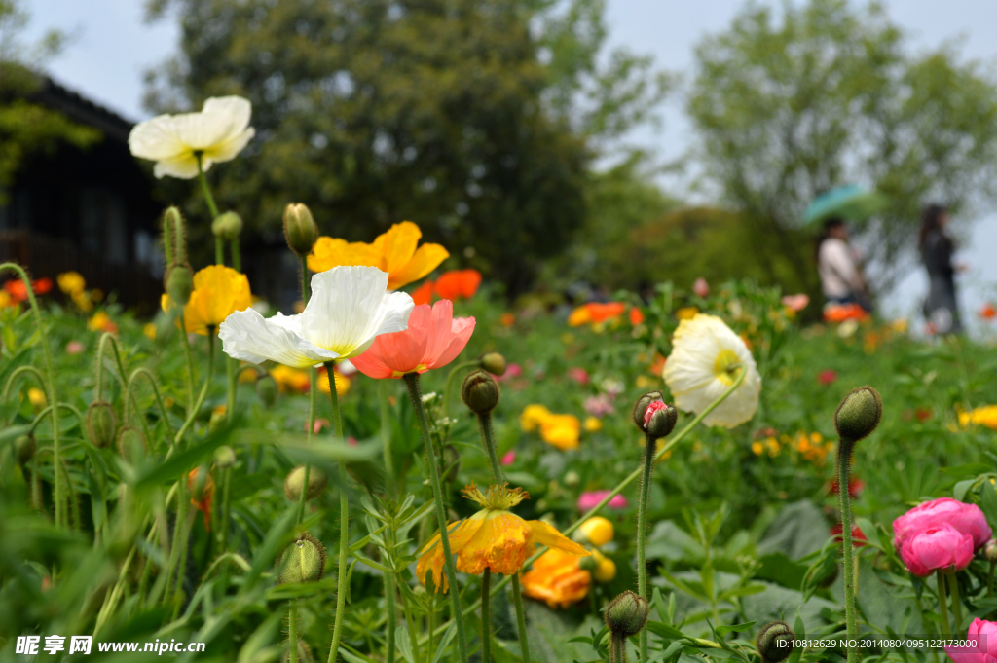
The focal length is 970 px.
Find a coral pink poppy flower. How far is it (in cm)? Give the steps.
Location: (418, 343)
Opposite edges: (360, 371), (472, 318)
Apparent span = √((472 - 360)² + (371 - 318)²) = 124 px
Actual span ≈ 6.2 cm
Distance = focal length · actual span / apparent span = 970 · 6.2 / 124 = 48.5 cm
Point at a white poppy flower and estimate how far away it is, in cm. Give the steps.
Location: (322, 322)
Opposite edges: (222, 348), (408, 296)
Apparent span = √((408 - 222)² + (348 - 296)²) = 193 px
Actual span ≈ 9.0 cm
Distance = focal length · actual span / apparent span = 970 · 9.0 / 193 = 45.2 cm
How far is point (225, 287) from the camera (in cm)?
60.4
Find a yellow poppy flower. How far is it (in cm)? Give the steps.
Location: (492, 537)
Opposite edges: (420, 555), (549, 526)
Apparent span = √((549 - 420)² + (555 - 526)²) = 132 px
Actual span ≈ 6.6 cm
Distance = focal length · actual span / apparent span = 970 · 6.6 / 132 = 48.5 cm
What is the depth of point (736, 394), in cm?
66.2
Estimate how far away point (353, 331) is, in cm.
45.5
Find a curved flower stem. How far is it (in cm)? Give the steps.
Location: (618, 488)
Opposite edges: (432, 631), (744, 377)
Apparent span = √((744 - 432)² + (631 - 377)²) = 402 px
Actual span ≈ 22.8 cm
Distance = focal length · actual span / apparent span = 970 · 22.8 / 402 = 55.0 cm
